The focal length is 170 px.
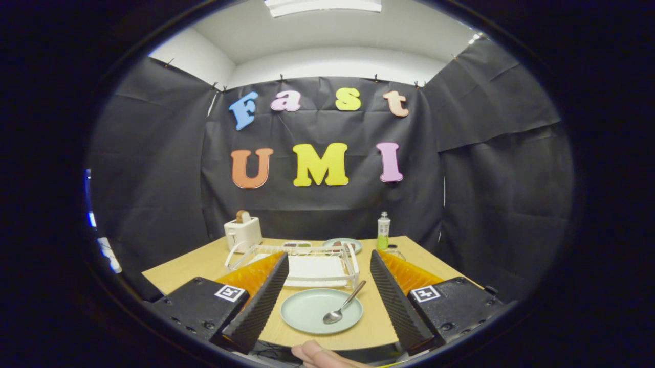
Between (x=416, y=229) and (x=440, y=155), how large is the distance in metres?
0.65

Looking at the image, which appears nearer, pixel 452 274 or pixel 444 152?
pixel 452 274

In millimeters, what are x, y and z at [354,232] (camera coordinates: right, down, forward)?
(147, 322, 1024)

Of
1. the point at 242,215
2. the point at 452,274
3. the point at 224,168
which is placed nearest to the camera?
the point at 452,274

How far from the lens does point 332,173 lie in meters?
1.03

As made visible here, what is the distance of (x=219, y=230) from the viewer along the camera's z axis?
3.187 feet

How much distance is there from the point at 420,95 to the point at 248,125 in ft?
4.64

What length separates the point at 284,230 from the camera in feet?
3.32

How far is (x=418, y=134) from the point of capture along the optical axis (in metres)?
1.03

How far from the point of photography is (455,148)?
0.85m

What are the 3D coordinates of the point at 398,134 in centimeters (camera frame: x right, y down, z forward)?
(46.7, -43.4, 103.0)

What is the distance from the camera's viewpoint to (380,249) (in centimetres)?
73.1

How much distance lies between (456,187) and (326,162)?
2.967ft

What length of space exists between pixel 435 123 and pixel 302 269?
1384 mm

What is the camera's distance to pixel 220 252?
0.59 meters

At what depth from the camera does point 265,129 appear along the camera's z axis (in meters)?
1.00

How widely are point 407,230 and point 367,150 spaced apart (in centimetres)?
68.4

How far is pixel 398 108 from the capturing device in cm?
103.6

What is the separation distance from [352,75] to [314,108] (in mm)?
521

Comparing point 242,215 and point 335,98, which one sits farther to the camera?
point 335,98

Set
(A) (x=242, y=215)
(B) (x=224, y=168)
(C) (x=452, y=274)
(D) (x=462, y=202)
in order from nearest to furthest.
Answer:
(C) (x=452, y=274) < (A) (x=242, y=215) < (D) (x=462, y=202) < (B) (x=224, y=168)

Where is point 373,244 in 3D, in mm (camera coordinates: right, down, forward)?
(224, 341, 822)

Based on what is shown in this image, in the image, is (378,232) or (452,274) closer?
(452,274)
